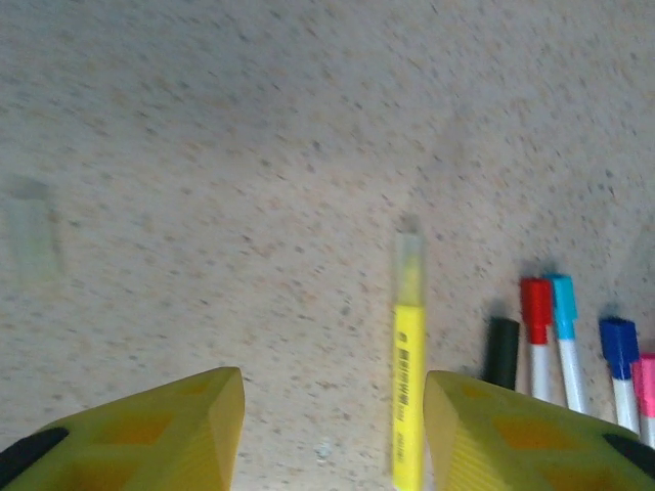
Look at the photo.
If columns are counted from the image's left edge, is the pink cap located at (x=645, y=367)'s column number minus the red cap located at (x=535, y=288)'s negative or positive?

positive

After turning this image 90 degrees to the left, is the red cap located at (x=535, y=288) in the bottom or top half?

top

